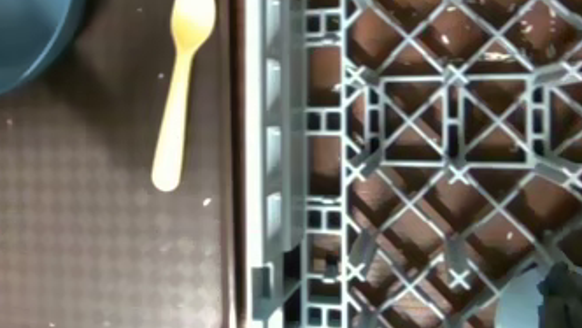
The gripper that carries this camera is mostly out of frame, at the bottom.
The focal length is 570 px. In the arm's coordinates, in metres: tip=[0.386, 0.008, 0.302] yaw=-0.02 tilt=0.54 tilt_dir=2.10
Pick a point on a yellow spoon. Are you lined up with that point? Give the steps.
Yellow spoon: pixel (193, 9)
Going straight down, the gripper lands at: (383, 179)
Error right in the image ~ -0.136 m
Error up in the image ~ 0.120 m
Image right, in the arm's axes = (cos(yaw), sin(yaw)) = (cos(-0.02), sin(-0.02)) = (1.000, -0.020)
Image up, in the arm's axes = (-sin(yaw), cos(yaw)) = (0.020, 1.000)
Move = error right * image right + error up * image up = -0.136 * (1.000, -0.020) + 0.120 * (0.020, 1.000) = (-0.134, 0.123) m
New position = tip + move = (0.386, 0.008) + (-0.134, 0.123) = (0.252, 0.131) m
Distance to move = sqrt((-0.134)**2 + 0.123**2) = 0.182 m
Lined up (within 0.02 m)? 0.182 >= 0.02, so no
